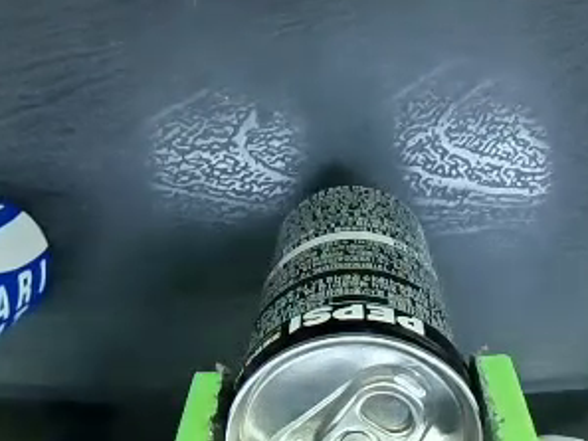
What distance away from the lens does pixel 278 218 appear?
27.7cm

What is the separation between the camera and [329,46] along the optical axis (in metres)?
0.266

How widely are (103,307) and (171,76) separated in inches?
3.85

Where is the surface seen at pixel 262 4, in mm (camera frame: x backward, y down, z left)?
(-264, -83, 12)

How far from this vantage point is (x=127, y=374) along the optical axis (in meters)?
0.291

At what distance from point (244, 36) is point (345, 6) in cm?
4.0

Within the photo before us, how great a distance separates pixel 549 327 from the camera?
28.5 cm

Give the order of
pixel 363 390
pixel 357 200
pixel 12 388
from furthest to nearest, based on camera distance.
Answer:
pixel 12 388, pixel 357 200, pixel 363 390

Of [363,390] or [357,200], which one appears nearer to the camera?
[363,390]

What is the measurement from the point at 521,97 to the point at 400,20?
0.056m

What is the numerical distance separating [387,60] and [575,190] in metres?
0.093

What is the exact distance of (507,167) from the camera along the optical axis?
273mm

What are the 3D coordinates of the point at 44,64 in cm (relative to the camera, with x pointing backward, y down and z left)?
(-27.1, -6.3, 10.0)

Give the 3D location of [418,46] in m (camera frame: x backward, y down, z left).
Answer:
(-0.266, -0.067, -0.048)

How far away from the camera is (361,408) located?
0.130 meters

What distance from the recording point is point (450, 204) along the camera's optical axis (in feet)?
0.903

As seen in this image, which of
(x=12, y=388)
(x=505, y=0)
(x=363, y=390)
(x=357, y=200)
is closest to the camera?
(x=363, y=390)

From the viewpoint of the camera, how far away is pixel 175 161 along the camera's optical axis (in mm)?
275

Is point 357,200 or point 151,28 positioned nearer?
point 357,200

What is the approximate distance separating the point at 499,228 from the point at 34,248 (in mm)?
182

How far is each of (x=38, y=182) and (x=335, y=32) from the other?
0.133 m

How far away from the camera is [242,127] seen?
27.2 centimetres

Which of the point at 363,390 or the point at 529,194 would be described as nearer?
the point at 363,390
